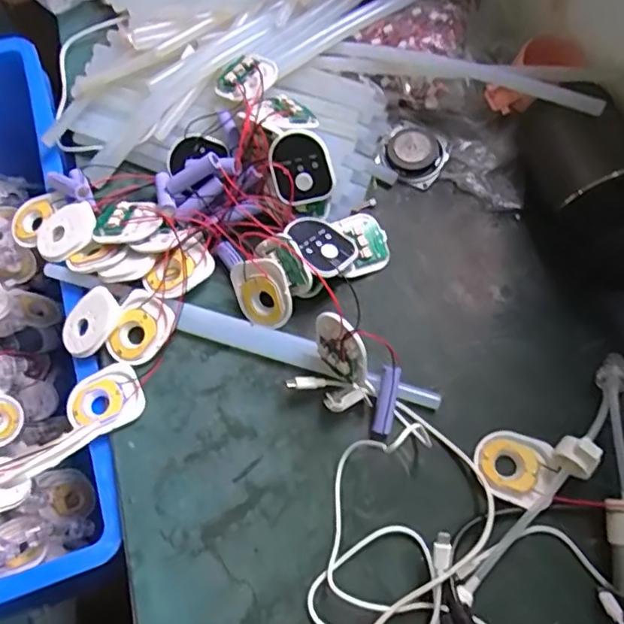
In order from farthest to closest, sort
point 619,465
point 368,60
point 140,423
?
point 368,60, point 140,423, point 619,465

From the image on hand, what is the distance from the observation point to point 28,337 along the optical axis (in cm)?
63.7

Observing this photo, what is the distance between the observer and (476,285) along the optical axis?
47.2 cm

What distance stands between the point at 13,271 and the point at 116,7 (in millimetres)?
313

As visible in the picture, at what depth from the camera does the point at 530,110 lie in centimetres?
48.8

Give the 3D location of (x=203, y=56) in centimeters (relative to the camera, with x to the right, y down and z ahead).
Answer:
(-9.9, -23.3, 52.4)

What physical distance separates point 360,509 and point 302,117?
0.316 m

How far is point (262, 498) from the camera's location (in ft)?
1.389

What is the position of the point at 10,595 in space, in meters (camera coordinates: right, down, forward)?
(-0.217, 0.204, 0.414)

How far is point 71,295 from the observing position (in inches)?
19.93

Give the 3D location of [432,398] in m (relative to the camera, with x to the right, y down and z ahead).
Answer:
(0.091, 0.065, 0.433)

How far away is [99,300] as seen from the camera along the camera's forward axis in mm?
480

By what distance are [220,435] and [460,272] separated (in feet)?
0.774

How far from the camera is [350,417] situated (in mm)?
442

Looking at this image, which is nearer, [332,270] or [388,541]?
[388,541]

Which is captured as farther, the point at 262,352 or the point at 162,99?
the point at 162,99

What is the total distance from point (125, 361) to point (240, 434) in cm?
11.2

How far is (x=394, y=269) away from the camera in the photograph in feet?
1.600

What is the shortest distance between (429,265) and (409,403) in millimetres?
123

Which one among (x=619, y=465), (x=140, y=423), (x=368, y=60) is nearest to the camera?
(x=619, y=465)

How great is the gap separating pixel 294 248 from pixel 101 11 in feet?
1.234

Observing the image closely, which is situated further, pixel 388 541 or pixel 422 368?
pixel 422 368

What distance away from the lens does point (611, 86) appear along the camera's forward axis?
45.8 cm
